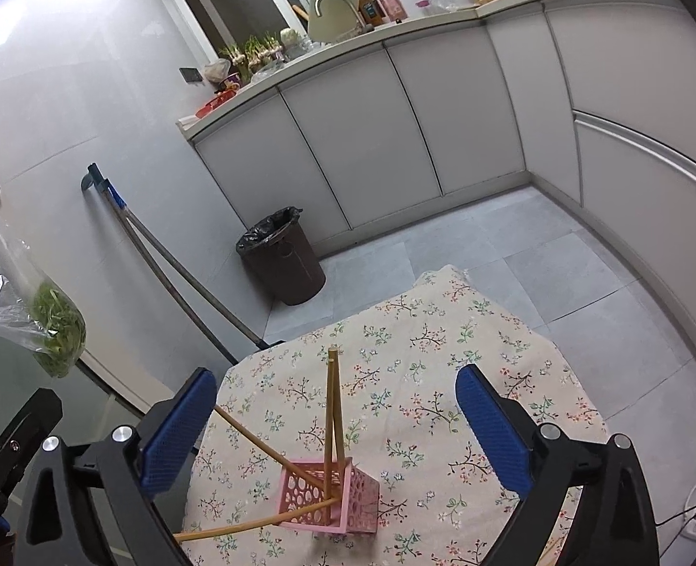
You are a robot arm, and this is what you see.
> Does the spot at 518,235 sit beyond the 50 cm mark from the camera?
Yes
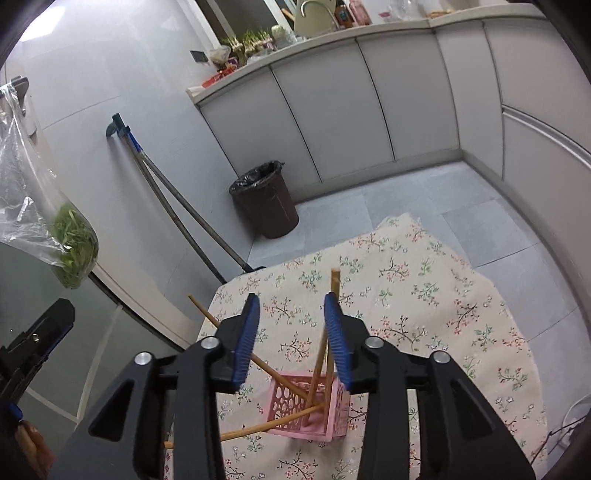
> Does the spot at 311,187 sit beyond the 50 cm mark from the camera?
Yes
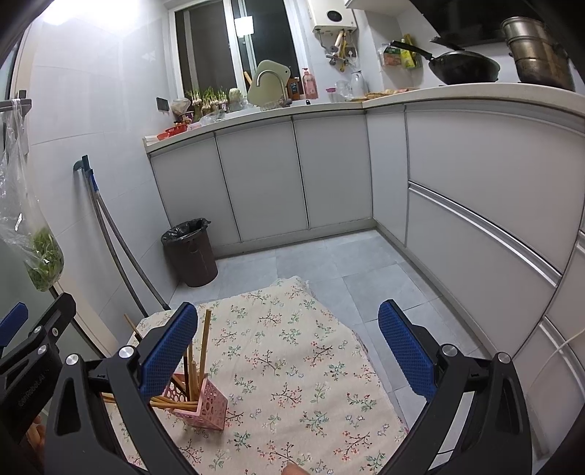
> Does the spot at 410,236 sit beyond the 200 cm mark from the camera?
No
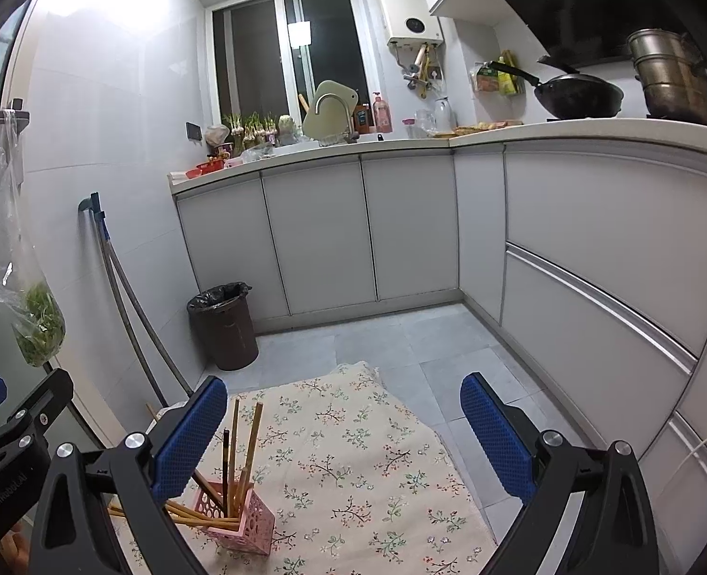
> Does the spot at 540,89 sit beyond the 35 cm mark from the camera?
Yes
